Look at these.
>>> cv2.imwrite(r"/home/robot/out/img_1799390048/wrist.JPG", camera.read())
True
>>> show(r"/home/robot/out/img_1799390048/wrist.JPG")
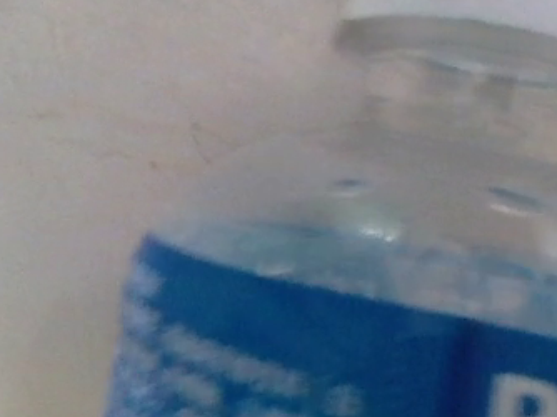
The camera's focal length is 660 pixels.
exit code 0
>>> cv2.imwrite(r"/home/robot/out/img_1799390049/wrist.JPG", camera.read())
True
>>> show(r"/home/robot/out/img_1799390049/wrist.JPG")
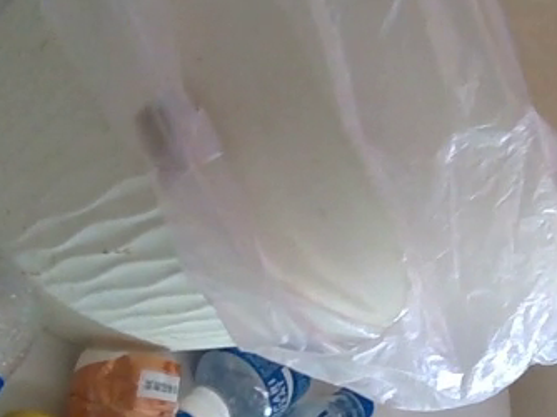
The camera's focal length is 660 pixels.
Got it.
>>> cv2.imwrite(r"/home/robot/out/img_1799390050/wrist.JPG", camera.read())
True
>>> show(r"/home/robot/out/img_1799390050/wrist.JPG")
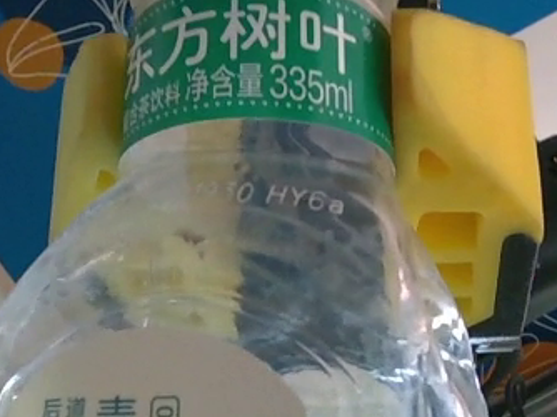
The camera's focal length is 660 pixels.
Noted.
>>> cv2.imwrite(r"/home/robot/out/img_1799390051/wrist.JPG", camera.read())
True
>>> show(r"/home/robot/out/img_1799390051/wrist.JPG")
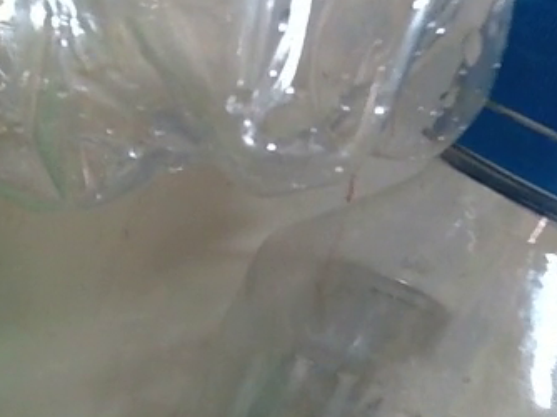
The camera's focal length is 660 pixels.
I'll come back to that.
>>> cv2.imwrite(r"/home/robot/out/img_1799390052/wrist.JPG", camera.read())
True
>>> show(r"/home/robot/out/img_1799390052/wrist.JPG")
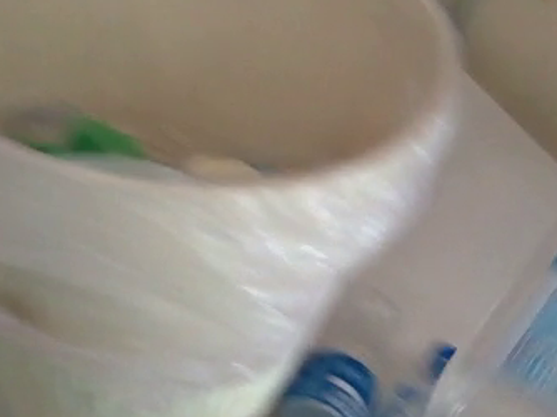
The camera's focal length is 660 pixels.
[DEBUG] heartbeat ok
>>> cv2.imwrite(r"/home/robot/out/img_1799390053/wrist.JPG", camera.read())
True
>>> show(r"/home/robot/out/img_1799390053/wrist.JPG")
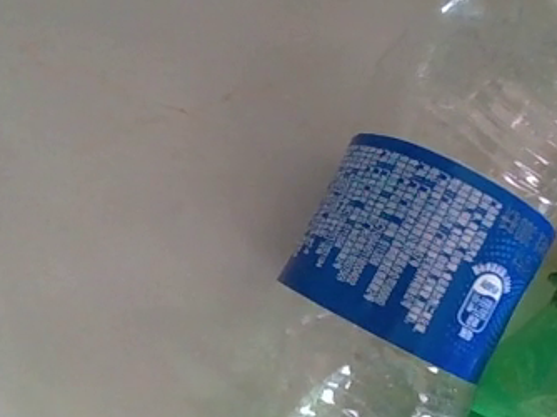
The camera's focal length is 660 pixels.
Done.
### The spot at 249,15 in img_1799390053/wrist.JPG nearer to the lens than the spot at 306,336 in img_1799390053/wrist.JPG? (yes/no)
No

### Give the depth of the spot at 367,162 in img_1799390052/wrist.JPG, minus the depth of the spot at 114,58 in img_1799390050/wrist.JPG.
14.7 centimeters

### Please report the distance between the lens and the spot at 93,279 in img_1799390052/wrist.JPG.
23.1 centimeters

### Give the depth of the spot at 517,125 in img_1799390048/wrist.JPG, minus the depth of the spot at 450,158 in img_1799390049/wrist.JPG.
-6.8 centimeters

